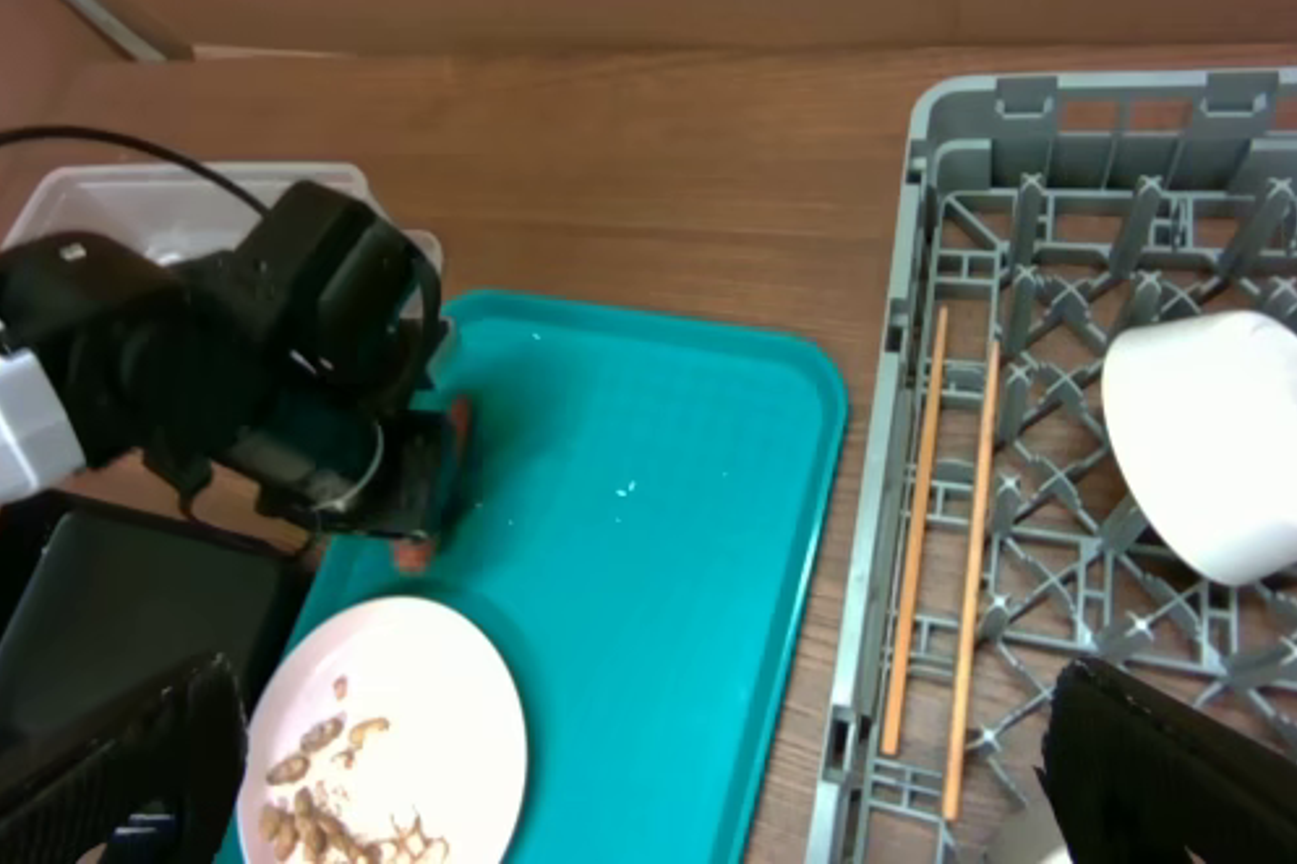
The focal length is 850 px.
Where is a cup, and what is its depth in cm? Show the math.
Location: (1233, 424)
Edges: (1180, 322), (1294, 563)
Size in the image = sqrt((1294 - 1180)**2 + (563 - 322)**2) = 267 px
Physical size ~ 10.4 cm
Distance from the camera = focal length * physical size / size in the image = 850 * 10.4 / 267 = 33.1 cm
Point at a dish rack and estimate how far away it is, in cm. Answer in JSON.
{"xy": [1199, 189], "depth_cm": 46.5}
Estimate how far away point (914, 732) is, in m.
0.411
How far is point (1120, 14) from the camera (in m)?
0.518
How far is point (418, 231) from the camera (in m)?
0.651
